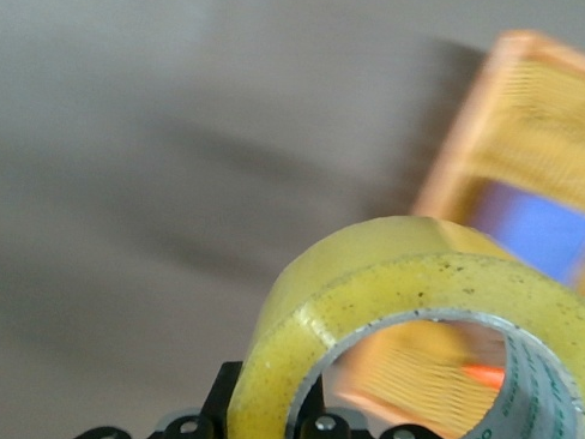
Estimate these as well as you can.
depth from camera for pixel (548, 107)
Use inches. Number only. 12.7
depth from camera for the tape at pixel (441, 275)
Use inches. Number only. 4.4
depth from camera for the cube at pixel (538, 228)
Use inches. Number only. 12.1
depth from camera for pixel (350, 370)
Use inches. Number only. 13.6
depth from camera for pixel (60, 283)
Use inches. Number only. 16.5
depth from camera for pixel (320, 233)
Use inches. Number only. 15.2
What distance separates pixel (173, 346) from the camera? Use inches. Number only. 16.6
Let me check the distance from the cube at pixel (538, 228) to the tape at pixel (441, 275). Use inches. Number only. 9.2
